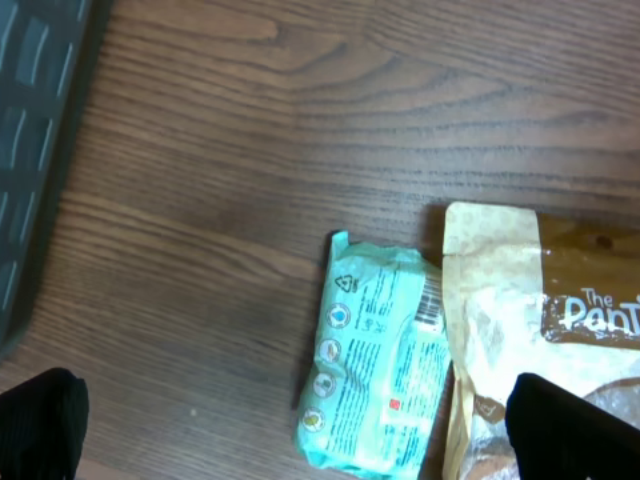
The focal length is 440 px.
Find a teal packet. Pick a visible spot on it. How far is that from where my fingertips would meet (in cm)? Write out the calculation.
Where the fingertips would meet: at (286, 394), depth ≈ 9.5 cm
Teal packet: at (374, 388), depth ≈ 22.6 cm
Ahead = object depth - fingertip depth = 22.6 - 9.5 = 13.1 cm
Right of the fingertips ≈ 4.4 cm
Down from the fingertips ≈ 4.3 cm
Total distance = sqrt(ahead^2 + right^2 + down^2) = sqrt(13.1^2 + 4.4^2 + 4.3^2) = 14.5 cm
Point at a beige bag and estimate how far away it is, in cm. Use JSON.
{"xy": [580, 299], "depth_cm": 19.6}
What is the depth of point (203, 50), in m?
0.245
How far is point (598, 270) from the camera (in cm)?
19.8
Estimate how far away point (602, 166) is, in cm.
23.6
